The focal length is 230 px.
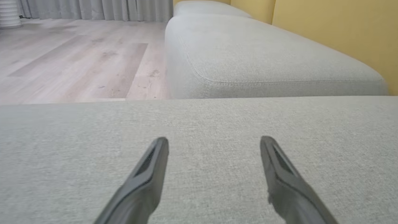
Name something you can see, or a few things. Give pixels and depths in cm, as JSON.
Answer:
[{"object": "wooden floor", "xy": [29, 58], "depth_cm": 167.9}]

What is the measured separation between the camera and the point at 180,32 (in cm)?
98.9

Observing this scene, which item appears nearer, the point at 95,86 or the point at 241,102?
the point at 241,102

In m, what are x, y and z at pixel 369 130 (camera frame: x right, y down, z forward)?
(0.196, 0.021, 0.251)

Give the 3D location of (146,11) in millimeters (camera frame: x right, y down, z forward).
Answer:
(-737, -1406, 3359)

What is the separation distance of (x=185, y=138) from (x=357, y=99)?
11.16 inches

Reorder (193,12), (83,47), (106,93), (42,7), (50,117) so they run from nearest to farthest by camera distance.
(50,117), (106,93), (193,12), (83,47), (42,7)

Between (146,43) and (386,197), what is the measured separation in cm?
225.9

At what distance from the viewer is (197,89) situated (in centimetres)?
54.2

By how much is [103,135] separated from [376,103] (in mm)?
376

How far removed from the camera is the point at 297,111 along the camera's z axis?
296mm

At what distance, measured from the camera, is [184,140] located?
0.226 meters

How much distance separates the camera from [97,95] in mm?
1198

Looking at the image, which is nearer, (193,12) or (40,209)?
(40,209)

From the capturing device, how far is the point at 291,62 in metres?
0.590

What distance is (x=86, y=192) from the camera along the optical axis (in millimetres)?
167

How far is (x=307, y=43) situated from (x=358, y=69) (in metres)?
0.245

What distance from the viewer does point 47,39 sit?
2229mm
